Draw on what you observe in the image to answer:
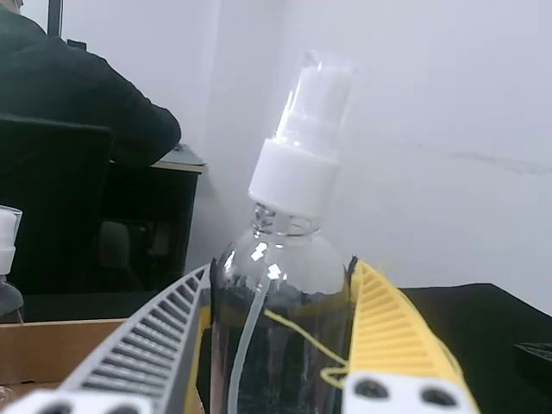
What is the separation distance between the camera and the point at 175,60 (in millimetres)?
1621

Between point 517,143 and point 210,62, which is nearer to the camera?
point 517,143

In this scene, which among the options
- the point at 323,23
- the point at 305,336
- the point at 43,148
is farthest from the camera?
the point at 323,23

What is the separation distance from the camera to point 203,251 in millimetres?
1773

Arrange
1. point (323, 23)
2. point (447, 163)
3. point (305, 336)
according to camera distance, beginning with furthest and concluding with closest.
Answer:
point (323, 23) > point (447, 163) > point (305, 336)

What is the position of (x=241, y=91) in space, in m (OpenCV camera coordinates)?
(-0.100, -0.450, 1.599)

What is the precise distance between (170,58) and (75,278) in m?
1.20

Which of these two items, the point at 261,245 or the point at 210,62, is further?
the point at 210,62

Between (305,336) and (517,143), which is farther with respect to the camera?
(517,143)

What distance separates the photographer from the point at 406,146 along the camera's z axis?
0.92 meters

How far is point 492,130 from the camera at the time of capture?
2.380 ft

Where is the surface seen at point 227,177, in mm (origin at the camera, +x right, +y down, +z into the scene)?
(-165, -107, 1681)

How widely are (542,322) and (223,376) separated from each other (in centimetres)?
69.5

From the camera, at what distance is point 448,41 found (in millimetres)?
819

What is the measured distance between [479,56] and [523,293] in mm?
445

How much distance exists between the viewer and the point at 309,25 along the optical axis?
128.6 cm

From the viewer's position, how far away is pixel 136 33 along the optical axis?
1.57 meters

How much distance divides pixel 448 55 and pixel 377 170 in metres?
0.30

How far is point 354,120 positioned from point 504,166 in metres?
0.44

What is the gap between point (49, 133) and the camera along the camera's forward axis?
0.56 meters

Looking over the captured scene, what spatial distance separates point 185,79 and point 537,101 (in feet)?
4.31

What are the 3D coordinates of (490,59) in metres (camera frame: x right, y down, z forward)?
(0.419, -0.266, 0.731)

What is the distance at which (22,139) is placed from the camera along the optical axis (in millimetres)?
542
